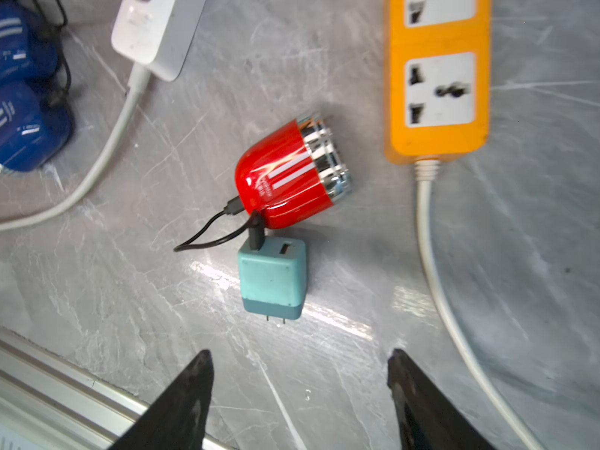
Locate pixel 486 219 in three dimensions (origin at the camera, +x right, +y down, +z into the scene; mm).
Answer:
(119, -3, 161)

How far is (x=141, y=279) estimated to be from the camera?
21.9cm

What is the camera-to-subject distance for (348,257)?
18.1cm

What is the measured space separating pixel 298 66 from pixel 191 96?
8.6 centimetres

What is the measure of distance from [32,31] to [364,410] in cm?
37.1

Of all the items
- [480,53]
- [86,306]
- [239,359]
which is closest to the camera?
[480,53]

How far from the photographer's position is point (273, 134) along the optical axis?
0.16 metres

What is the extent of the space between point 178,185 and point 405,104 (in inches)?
6.81

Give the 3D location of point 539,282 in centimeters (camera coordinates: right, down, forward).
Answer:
(15.0, 3.3, 15.7)

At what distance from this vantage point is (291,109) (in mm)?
181

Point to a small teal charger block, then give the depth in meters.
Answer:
(273,279), 0.157 meters

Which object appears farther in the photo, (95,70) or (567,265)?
(95,70)

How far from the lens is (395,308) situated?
0.580 feet

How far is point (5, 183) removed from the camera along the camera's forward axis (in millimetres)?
243

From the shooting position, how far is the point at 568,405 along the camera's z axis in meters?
0.16

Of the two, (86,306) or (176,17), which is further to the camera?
(86,306)

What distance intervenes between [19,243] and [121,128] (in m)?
0.17

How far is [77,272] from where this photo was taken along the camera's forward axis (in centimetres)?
23.3

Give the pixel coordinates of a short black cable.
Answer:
[210, 245]
